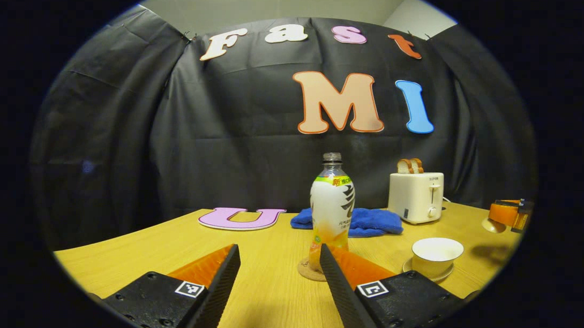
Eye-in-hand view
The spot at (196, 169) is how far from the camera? 66.8cm
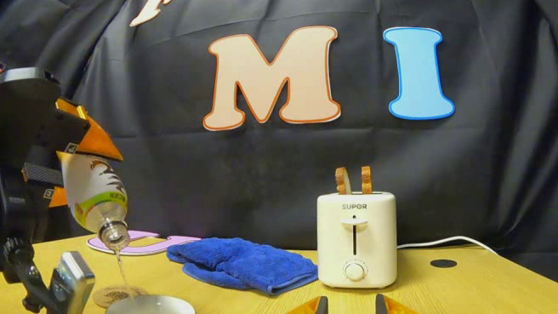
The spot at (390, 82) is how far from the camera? 66.1cm
